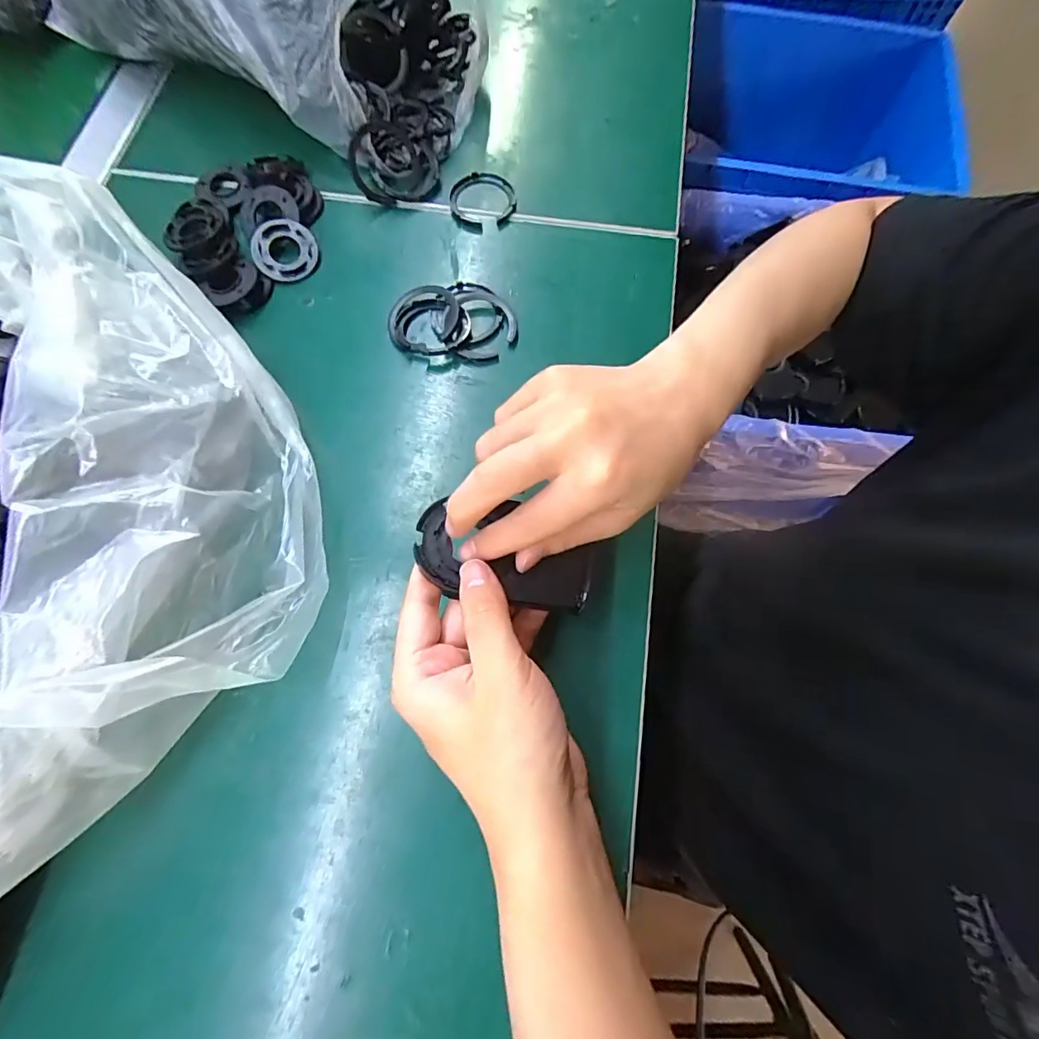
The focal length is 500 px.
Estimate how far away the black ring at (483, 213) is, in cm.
38.1
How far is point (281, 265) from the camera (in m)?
0.355
